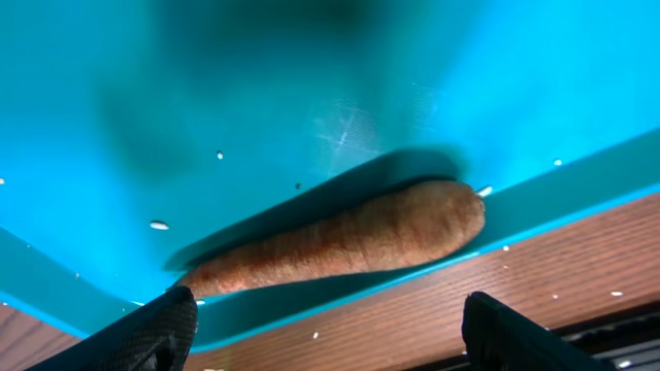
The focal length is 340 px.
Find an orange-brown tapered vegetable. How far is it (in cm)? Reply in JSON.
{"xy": [404, 230], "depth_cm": 10.5}
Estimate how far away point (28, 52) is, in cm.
8.9
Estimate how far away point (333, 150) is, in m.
0.113
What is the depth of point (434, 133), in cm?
11.1
